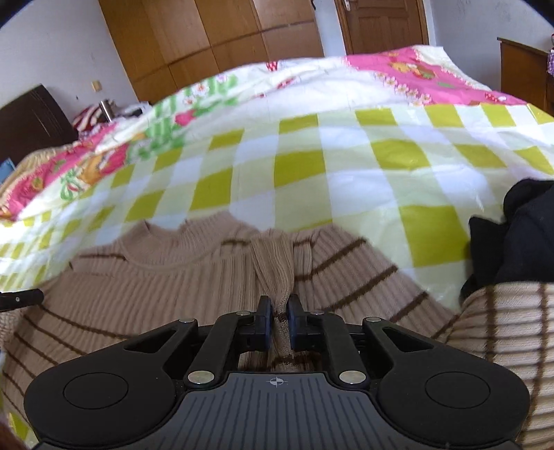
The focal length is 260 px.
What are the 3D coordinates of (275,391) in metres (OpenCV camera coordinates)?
(-0.001, 0.035, 0.052)

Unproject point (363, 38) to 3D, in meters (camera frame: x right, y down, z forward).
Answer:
(0.815, -1.937, 1.824)

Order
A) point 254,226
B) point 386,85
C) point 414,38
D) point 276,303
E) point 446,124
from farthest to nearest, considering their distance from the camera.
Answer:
point 414,38 → point 386,85 → point 446,124 → point 254,226 → point 276,303

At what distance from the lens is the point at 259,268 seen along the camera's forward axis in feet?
0.546

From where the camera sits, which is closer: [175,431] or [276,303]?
[175,431]

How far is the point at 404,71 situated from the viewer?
0.485m

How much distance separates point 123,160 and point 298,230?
1.530 feet

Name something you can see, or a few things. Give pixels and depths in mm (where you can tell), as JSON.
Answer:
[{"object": "black garment", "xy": [512, 235]}, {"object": "sweater", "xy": [173, 298], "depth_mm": 181}]

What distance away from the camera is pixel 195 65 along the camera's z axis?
168.0cm

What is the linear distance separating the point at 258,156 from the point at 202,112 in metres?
0.415

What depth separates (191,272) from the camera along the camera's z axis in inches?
8.40

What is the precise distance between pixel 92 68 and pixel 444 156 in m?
2.323

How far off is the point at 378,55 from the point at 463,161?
0.670 meters

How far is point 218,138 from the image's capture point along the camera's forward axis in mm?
374

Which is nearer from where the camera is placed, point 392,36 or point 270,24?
point 270,24

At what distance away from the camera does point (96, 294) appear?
0.743 feet

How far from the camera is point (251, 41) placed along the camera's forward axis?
1.542 metres

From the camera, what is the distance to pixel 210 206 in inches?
11.20
